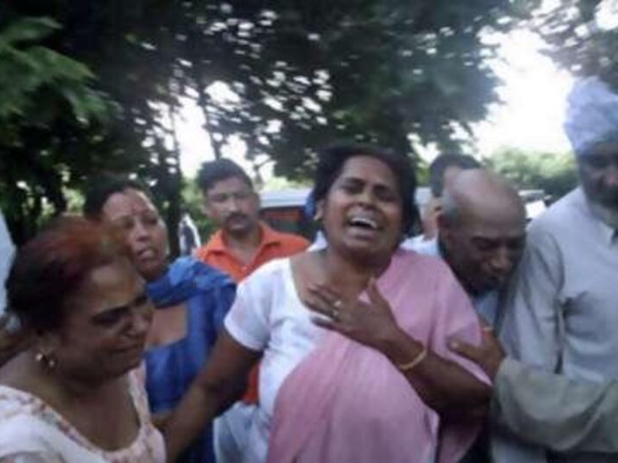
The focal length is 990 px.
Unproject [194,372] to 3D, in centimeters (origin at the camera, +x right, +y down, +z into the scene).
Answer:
(-37, 46, 322)

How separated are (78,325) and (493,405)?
111 cm

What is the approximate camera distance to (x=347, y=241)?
2698 mm

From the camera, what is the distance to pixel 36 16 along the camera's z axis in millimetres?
3742

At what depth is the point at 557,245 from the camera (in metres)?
2.64

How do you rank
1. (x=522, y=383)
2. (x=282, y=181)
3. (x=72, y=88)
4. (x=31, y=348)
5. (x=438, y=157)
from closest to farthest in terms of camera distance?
(x=31, y=348) → (x=522, y=383) → (x=72, y=88) → (x=438, y=157) → (x=282, y=181)

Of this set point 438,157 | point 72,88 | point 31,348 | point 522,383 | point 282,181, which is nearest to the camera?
point 31,348

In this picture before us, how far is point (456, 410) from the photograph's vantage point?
2.57m

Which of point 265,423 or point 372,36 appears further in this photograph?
point 372,36

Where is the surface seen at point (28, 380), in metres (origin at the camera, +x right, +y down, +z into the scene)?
(-0.57, 0.30, 1.99)

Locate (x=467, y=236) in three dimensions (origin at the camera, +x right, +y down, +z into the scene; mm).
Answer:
(442, 15, 2762)

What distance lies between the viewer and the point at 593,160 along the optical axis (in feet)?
8.58

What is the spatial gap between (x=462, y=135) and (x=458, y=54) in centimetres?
91

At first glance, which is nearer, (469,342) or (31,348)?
(31,348)

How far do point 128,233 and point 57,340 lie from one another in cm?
132

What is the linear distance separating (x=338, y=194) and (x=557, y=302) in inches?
26.1

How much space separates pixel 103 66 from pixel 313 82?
142 cm

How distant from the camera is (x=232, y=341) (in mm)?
2770

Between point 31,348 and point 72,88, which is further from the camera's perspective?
point 72,88

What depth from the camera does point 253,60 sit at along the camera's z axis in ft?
18.5

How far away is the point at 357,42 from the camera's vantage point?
5.04 m

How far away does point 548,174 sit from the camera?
3843 centimetres

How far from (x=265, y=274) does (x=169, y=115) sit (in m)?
3.20
